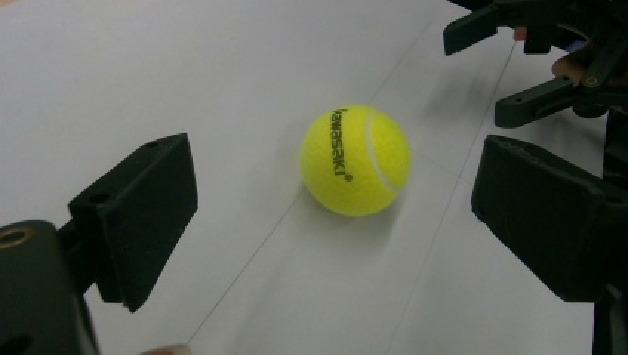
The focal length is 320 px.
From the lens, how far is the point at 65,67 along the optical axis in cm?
24.1

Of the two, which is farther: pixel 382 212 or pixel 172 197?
pixel 382 212

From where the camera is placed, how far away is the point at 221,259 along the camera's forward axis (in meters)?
0.18

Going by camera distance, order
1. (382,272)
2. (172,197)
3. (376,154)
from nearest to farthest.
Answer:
(172,197)
(376,154)
(382,272)

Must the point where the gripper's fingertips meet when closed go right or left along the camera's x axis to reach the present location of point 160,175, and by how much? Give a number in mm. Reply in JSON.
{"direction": "left", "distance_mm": 43}

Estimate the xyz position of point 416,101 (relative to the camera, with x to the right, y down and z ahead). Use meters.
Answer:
(0.092, -0.069, 0.288)

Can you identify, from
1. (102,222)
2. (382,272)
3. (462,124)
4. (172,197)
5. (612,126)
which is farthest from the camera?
(612,126)

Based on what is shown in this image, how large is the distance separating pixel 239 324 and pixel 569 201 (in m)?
0.15

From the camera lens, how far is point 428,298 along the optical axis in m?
0.19

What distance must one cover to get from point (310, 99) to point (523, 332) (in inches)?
8.50

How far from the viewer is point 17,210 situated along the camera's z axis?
0.18 meters

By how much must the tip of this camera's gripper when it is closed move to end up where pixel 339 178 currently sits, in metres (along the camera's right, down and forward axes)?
(0.009, 0.005, 0.061)

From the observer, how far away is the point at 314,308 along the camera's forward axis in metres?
0.18

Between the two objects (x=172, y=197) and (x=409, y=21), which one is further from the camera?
(x=409, y=21)

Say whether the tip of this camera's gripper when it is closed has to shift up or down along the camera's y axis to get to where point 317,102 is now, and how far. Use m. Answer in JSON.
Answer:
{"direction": "up", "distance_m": 0.057}

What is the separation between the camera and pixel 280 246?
0.19 m

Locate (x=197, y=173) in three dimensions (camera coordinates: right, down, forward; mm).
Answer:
(-76, -3, 210)

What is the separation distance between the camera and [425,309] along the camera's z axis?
189 mm

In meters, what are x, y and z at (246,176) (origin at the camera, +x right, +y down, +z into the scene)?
(-0.045, -0.001, 0.216)

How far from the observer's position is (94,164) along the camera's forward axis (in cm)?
20.1

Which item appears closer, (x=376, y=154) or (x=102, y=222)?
(x=102, y=222)

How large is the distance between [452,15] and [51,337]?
1.481 feet

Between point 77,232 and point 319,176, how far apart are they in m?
0.12

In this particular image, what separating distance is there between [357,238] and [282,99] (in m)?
0.13

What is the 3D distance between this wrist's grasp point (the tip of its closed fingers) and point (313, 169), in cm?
7.0

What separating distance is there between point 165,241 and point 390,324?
0.473 ft

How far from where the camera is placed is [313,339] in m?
0.17
